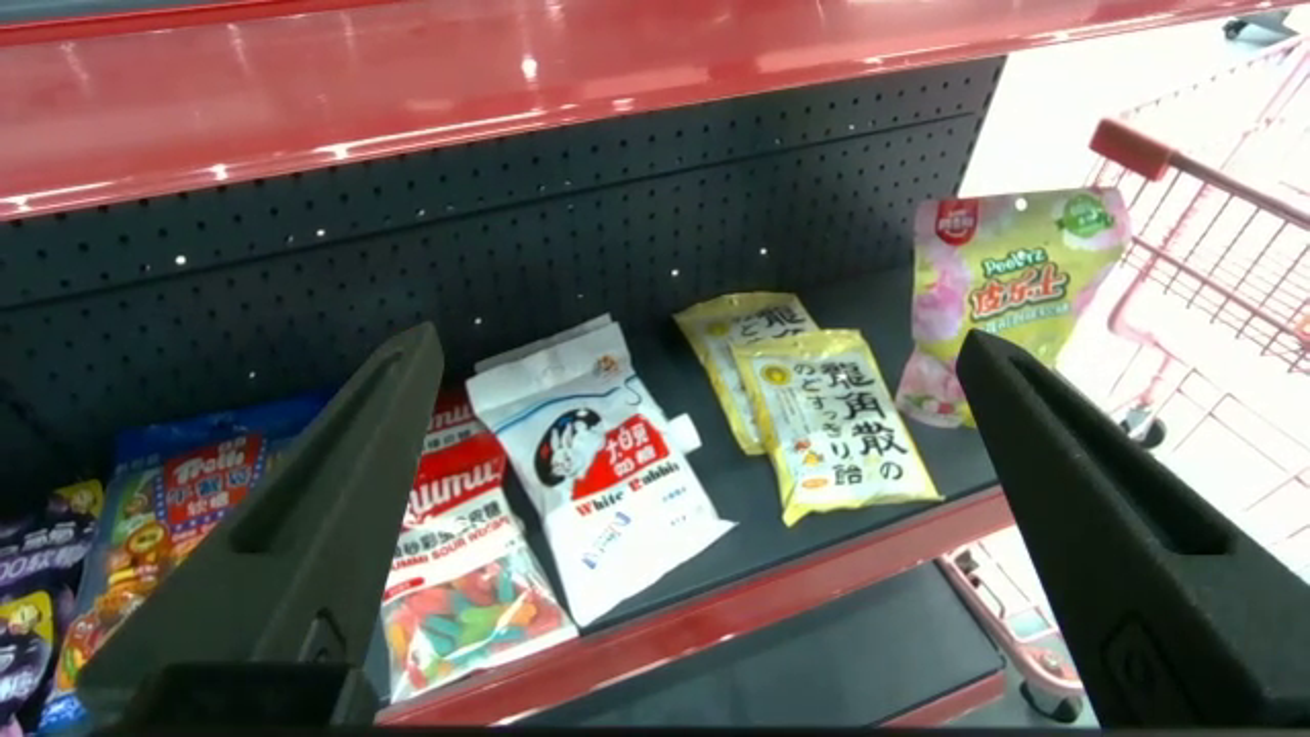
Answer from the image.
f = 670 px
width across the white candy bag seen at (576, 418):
11.8cm
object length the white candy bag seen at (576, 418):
21.2cm
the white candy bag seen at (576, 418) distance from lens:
54.1cm
